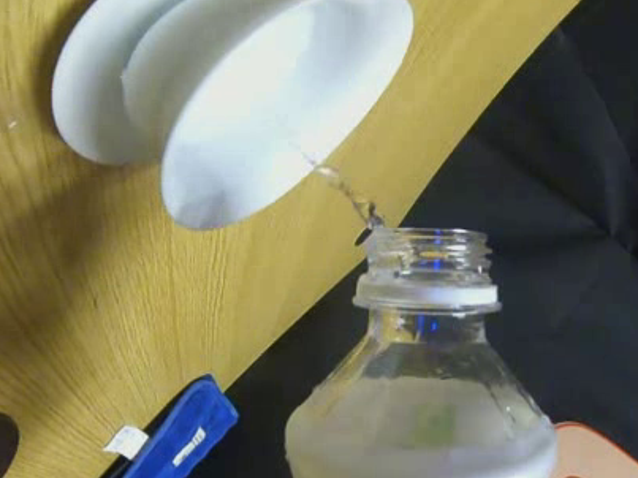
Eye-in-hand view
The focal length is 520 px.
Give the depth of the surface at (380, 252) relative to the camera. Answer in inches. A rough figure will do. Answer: about 4 in
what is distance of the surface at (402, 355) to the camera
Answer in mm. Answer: about 93 mm
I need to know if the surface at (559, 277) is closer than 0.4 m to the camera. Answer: no
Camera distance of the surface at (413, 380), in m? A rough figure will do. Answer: about 0.09 m
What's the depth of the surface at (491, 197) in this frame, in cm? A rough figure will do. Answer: about 79 cm
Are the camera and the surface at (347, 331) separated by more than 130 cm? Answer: no
